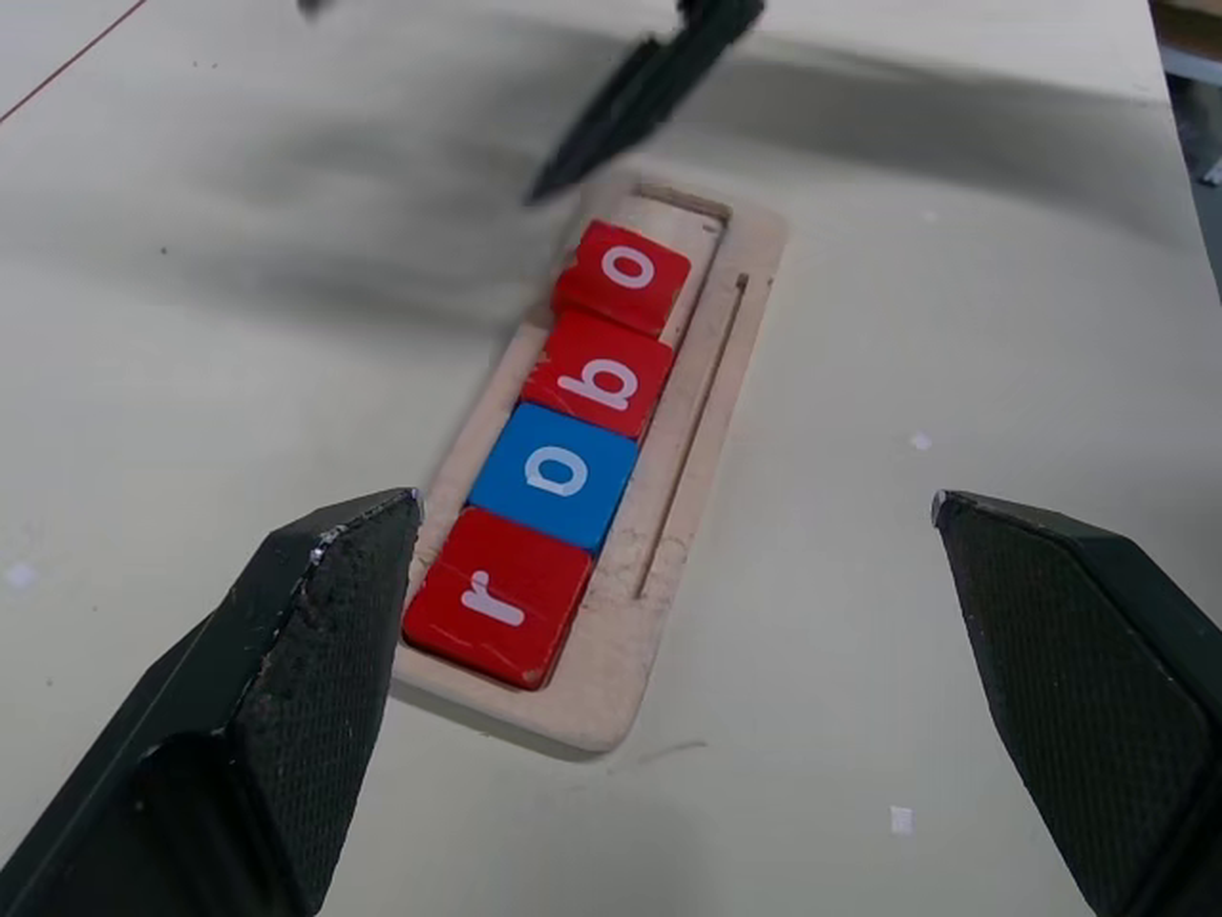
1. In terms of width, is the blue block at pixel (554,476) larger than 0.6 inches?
yes
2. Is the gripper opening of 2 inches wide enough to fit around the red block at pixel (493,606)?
yes
